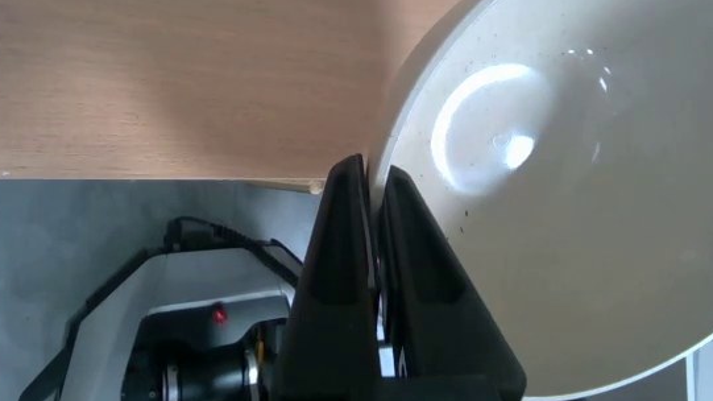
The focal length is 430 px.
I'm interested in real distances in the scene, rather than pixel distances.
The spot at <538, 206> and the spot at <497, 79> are 2.1 inches apart.
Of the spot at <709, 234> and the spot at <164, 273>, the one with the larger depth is the spot at <164, 273>.
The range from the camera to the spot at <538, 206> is 6.7 inches.
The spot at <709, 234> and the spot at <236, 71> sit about 7.2 inches from each other.
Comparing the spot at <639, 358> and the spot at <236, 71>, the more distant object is the spot at <236, 71>.
